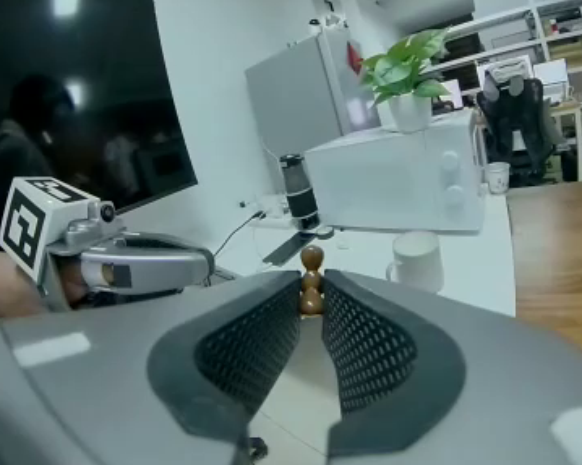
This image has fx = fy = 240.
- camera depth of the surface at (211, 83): 109.0 cm
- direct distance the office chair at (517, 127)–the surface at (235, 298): 221.4 cm
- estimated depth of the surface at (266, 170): 141.6 cm
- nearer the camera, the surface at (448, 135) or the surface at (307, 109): The surface at (448, 135)
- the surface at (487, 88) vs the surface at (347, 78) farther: The surface at (487, 88)
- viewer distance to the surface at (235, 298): 8.4 cm
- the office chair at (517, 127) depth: 127.4 cm
